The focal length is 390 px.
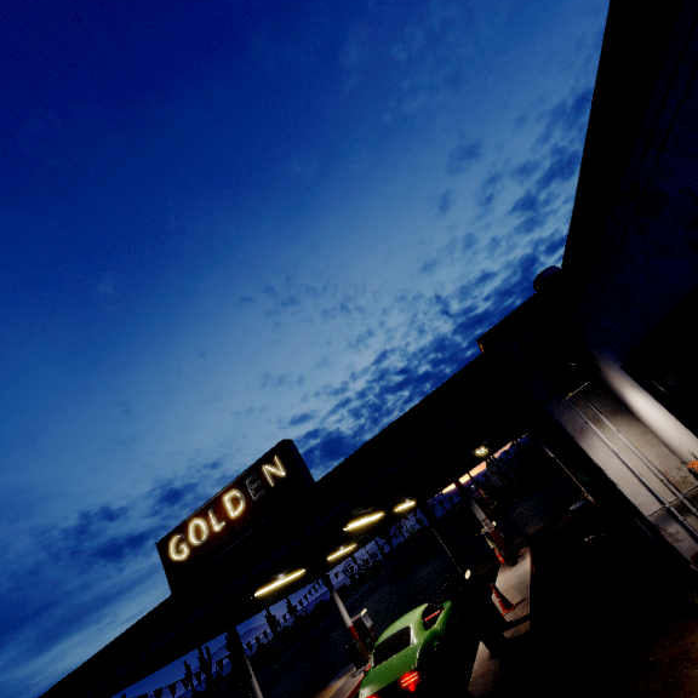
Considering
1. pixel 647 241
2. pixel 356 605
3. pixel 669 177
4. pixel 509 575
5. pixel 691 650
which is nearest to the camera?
pixel 669 177

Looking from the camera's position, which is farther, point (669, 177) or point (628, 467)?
point (628, 467)

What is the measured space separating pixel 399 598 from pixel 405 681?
21.9m

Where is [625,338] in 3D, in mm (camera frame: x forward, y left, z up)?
(4306, -3072, 102)

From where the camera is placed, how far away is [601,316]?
445 centimetres

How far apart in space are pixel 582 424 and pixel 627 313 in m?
2.99

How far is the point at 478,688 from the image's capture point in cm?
711

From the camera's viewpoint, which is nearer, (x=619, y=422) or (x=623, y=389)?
(x=623, y=389)

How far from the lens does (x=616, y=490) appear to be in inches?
238

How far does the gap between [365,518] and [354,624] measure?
8.63 metres

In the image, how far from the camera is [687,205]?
2.33 m

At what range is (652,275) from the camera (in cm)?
310

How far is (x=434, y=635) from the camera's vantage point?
30.2 ft

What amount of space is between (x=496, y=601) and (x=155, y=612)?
959 cm

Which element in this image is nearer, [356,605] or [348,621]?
[348,621]

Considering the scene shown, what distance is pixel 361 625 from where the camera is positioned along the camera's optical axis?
54.6 feet

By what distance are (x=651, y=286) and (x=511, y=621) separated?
950cm

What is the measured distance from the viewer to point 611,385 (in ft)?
19.3

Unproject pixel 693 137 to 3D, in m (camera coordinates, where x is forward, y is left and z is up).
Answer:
(2.01, -1.75, 1.07)

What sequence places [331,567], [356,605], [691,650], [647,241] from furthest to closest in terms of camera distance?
[356,605]
[331,567]
[691,650]
[647,241]

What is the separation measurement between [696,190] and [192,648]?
16.8 meters

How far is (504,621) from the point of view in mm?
9100

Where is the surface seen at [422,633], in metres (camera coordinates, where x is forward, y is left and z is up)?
(9.21, -1.79, -6.95)
